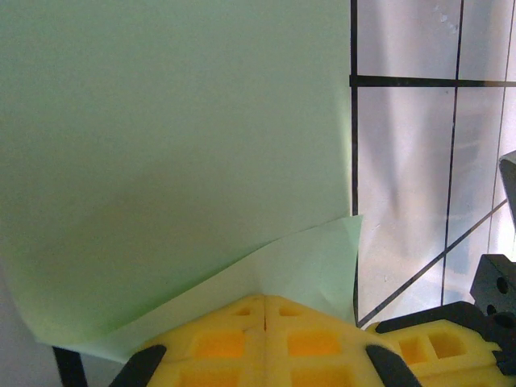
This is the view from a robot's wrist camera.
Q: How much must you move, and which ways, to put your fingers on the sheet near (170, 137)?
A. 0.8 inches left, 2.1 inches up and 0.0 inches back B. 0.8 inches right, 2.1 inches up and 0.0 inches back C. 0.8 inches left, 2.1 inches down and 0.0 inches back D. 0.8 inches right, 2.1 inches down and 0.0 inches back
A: A
